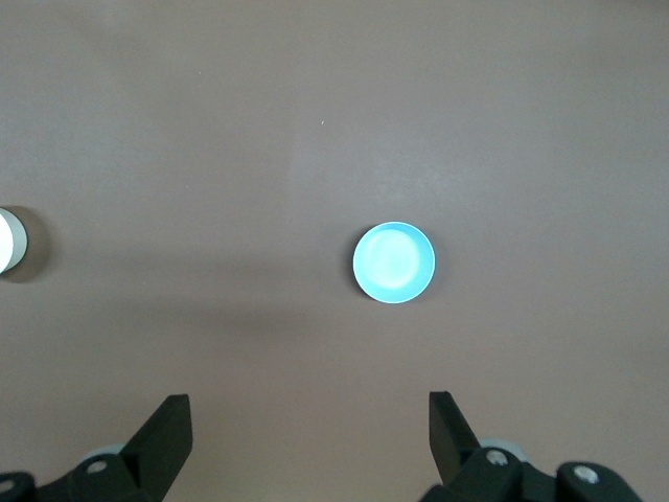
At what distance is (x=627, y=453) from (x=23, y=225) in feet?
3.440

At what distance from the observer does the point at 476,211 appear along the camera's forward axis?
63.1cm

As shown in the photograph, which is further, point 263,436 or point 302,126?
point 263,436

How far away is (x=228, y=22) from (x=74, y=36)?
0.228 metres

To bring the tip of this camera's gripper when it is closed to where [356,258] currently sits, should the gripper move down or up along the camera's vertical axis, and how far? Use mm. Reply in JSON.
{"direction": "up", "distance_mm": 50}

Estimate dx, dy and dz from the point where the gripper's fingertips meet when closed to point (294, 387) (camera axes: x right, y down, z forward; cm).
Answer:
(-5.9, 15.9, 49.1)

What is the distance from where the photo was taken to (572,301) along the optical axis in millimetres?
647

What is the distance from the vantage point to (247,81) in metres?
0.604

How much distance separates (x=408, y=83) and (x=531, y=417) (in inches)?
22.64

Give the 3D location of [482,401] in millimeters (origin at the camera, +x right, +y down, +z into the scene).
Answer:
(239, 244, 661)

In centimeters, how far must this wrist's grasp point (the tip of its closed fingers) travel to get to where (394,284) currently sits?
47.9

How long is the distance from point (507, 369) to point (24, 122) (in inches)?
33.30

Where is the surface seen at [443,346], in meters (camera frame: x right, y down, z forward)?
(0.172, 0.152, 0.652)

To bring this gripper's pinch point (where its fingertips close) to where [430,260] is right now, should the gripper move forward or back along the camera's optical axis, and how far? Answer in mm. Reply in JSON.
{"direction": "forward", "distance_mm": 444}

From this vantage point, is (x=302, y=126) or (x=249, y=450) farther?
(x=249, y=450)

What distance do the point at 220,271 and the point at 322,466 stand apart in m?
0.365

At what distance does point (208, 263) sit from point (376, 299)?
26.8 centimetres

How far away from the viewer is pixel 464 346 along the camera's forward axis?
0.652 m

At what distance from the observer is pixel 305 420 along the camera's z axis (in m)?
0.660

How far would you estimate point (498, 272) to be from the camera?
641 mm

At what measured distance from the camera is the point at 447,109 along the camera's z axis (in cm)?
61.4

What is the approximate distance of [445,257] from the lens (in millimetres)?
638

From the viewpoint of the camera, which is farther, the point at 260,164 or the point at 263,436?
the point at 263,436

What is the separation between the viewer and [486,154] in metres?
0.622

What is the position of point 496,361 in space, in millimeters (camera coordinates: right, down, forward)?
(258, 177, 655)
